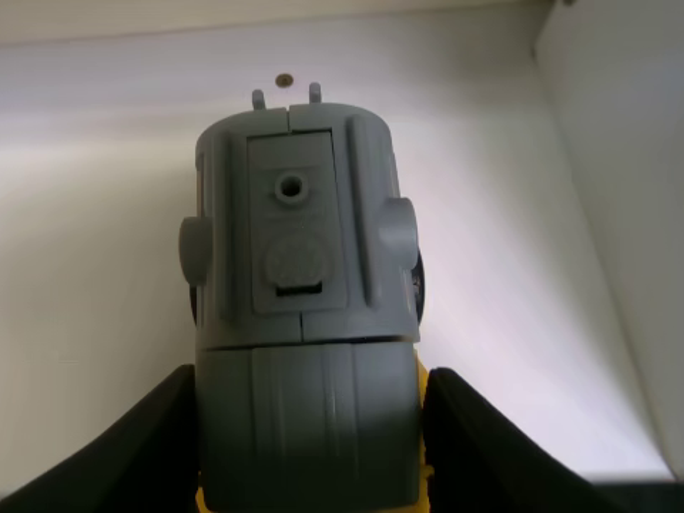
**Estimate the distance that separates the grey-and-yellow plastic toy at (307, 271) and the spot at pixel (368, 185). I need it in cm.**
2.1

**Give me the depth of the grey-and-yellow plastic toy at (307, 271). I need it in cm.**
8.0

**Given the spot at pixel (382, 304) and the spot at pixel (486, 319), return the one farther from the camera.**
spot at pixel (486, 319)

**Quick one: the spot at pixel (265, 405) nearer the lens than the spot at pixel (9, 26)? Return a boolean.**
True

